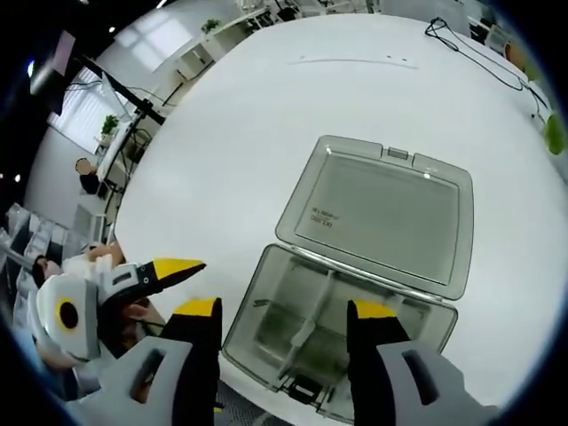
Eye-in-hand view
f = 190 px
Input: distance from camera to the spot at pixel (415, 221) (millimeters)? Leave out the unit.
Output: 127
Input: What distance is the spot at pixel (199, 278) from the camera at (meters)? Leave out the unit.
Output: 0.222
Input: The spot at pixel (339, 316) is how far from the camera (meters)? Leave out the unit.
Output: 0.148
